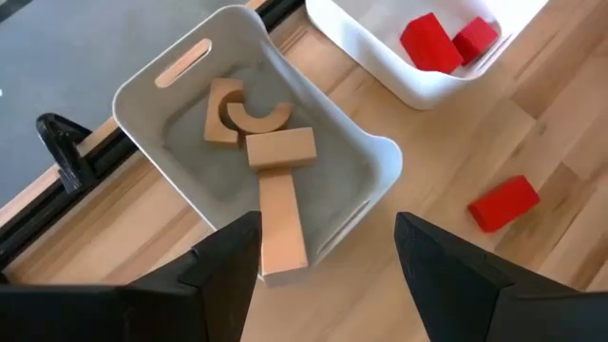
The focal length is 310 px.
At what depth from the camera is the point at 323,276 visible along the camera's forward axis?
0.29 meters

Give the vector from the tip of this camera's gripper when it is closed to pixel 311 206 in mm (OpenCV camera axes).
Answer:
(-5, 12, 190)

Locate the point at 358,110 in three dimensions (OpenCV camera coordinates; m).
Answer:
(0.055, -0.067, 0.324)

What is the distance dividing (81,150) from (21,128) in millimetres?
1354

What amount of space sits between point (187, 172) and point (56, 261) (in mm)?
144

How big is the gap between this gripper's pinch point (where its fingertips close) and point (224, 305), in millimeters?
51

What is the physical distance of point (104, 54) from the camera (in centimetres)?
132.4

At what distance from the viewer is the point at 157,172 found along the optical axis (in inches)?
11.85

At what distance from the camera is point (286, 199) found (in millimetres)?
249

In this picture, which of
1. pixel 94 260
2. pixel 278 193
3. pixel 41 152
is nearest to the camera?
pixel 278 193

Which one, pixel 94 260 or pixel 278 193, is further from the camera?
pixel 94 260

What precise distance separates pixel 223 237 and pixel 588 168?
0.40 meters

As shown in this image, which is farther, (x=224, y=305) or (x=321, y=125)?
(x=321, y=125)

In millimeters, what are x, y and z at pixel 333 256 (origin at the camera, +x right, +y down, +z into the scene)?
(26, 78, 292)

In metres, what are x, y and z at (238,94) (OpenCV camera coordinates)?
(-0.064, -0.076, 0.292)

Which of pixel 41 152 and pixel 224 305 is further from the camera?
pixel 41 152

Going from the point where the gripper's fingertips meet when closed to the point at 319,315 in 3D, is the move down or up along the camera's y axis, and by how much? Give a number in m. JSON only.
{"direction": "down", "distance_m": 0.111}

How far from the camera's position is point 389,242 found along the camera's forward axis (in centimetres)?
29.7

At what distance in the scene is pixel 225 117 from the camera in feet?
0.96

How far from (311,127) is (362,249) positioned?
12.5 cm

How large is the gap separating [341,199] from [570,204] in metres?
0.24

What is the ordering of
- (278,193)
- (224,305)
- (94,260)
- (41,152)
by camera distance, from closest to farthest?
(224,305), (278,193), (94,260), (41,152)

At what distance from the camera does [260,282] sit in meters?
0.28

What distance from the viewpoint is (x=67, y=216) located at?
29.0 cm

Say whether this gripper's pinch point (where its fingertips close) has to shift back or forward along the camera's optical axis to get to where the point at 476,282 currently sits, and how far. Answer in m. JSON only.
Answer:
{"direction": "back", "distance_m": 0.044}

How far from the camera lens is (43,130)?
0.27 m

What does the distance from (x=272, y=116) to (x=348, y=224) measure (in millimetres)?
124
